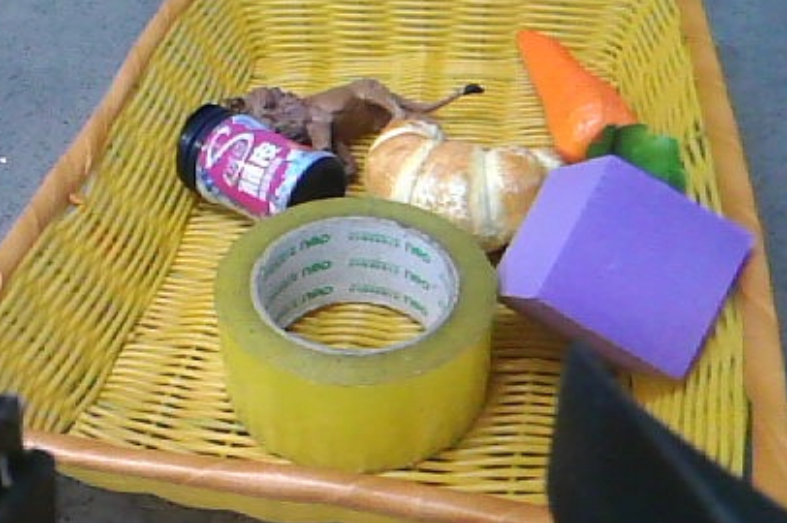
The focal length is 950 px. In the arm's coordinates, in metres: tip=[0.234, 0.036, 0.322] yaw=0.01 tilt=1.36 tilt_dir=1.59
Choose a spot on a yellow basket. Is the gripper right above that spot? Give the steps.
Yellow basket: at (84, 318)
Where the gripper would land: below the image
Offset right in the image ≈ -0.103 m
Offset up in the image ≈ 0.235 m
Image right, in the arm's axes = (cos(yaw), sin(yaw)) = (cos(0.01), sin(0.01)) = (1.000, 0.010)
Image up, in the arm's axes = (-sin(yaw), cos(yaw)) = (-0.010, 1.000)
Move = offset right · image right + offset up · image up = -0.103 · (1.000, 0.010) + 0.235 · (-0.010, 1.000) = (-0.105, 0.234) m
New position = tip + move = (0.234, 0.036) + (-0.105, 0.234) = (0.129, 0.270) m
Length of the move = √((-0.105)² + 0.234²) = 0.256 m
Lined up (within 0.02 m)? 0.256 ≥ 0.02, so no
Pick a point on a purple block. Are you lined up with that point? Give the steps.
Purple block: at (615, 260)
Where the gripper would land: below the image
Offset right in the image ≈ 0.105 m
Offset up in the image ≈ 0.192 m
Image right, in the arm's axes = (cos(yaw), sin(yaw)) = (cos(0.01), sin(0.01)) = (1.000, 0.010)
Image up, in the arm's axes = (-sin(yaw), cos(yaw)) = (-0.010, 1.000)
Move = offset right · image right + offset up · image up = 0.105 · (1.000, 0.010) + 0.192 · (-0.010, 1.000) = (0.103, 0.193) m
New position = tip + move = (0.234, 0.036) + (0.103, 0.193) = (0.337, 0.229) m
Length of the move = √(0.103² + 0.193²) = 0.219 m
Lined up (within 0.02 m)? 0.219 ≥ 0.02, so no
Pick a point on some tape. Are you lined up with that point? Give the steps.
Tape: at (322, 405)
Where the gripper would land: below the image
Offset right in the image ≈ -0.002 m
Offset up in the image ≈ 0.162 m
Image right, in the arm's axes = (cos(yaw), sin(yaw)) = (cos(0.01), sin(0.01)) = (1.000, 0.010)
Image up, in the arm's axes = (-sin(yaw), cos(yaw)) = (-0.010, 1.000)
Move = offset right · image right + offset up · image up = -0.002 · (1.000, 0.010) + 0.162 · (-0.010, 1.000) = (-0.004, 0.162) m
New position = tip + move = (0.234, 0.036) + (-0.004, 0.162) = (0.230, 0.198) m
Length of the move = √((-0.004)² + 0.162²) = 0.162 m
Lined up (within 0.02 m)? 0.162 ≥ 0.02, so no
